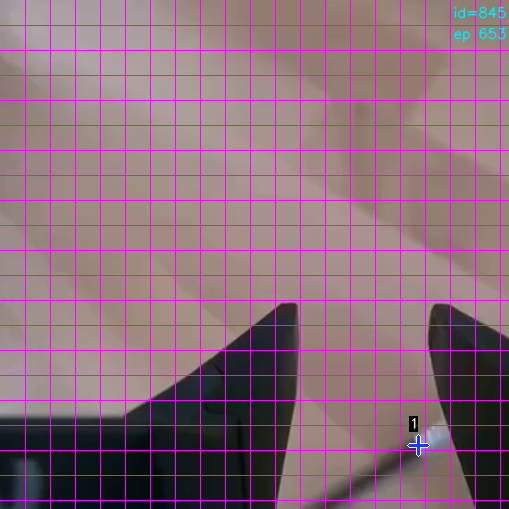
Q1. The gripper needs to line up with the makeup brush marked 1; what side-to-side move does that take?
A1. Right 31 mm

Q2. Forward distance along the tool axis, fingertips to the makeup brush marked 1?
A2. 62 mm

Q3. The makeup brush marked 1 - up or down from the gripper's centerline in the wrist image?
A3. Down

